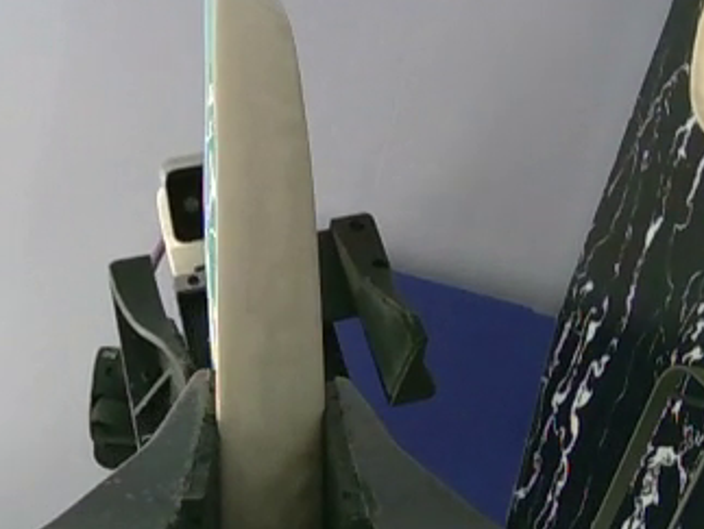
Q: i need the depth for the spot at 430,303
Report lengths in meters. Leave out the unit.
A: 0.836
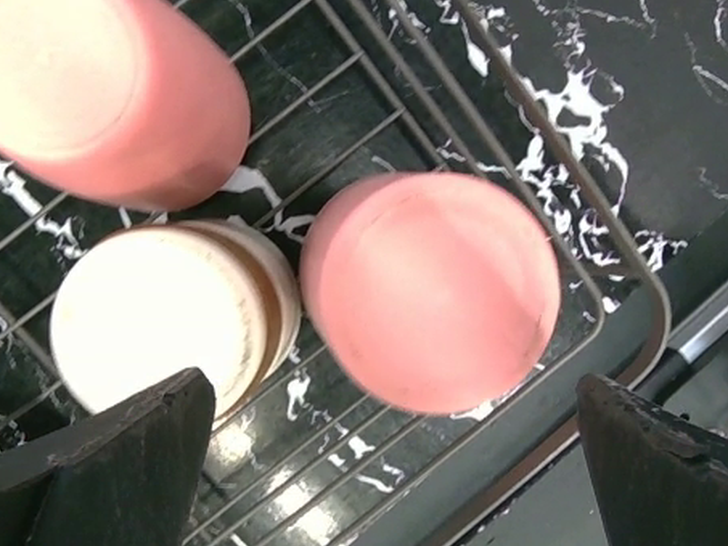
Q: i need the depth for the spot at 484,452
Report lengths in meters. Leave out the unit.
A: 0.316
